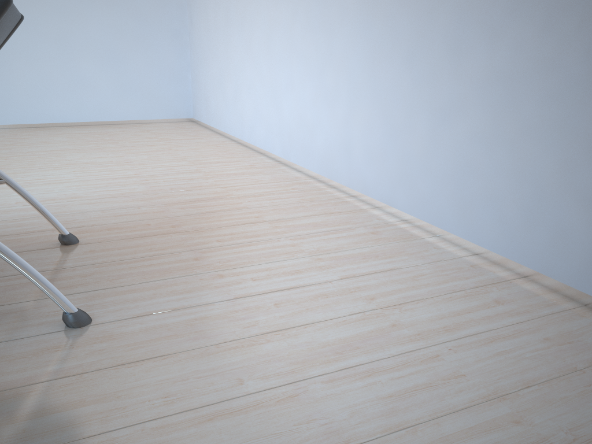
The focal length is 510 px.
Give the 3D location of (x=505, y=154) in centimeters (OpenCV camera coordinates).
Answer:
(79, -25, 194)

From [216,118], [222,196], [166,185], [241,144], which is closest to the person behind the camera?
[222,196]

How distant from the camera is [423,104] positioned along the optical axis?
2.34m

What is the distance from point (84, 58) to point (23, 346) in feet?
16.4

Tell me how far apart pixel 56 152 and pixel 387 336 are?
363 centimetres

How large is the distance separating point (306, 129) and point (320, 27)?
0.66 m

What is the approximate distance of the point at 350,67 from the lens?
2.87 meters

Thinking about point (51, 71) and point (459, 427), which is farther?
point (51, 71)

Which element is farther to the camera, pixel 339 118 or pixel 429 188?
pixel 339 118

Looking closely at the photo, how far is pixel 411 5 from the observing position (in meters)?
2.33

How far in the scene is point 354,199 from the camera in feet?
9.64

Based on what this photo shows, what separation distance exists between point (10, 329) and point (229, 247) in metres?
0.90

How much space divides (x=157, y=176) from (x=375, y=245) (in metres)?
1.80

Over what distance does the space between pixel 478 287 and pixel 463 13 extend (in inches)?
42.9

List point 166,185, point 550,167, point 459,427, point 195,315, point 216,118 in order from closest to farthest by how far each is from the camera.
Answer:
point 459,427, point 195,315, point 550,167, point 166,185, point 216,118

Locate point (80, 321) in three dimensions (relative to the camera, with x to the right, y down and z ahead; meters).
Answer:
(-0.64, 0.30, 1.52)

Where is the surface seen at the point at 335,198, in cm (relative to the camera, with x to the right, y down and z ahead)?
(23, -14, 297)

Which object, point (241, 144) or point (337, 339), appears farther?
point (241, 144)

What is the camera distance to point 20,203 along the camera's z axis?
9.13ft

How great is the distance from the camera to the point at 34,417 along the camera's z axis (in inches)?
45.1

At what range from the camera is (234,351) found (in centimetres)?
141

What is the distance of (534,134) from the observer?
1.81m

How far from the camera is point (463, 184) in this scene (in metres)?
2.16
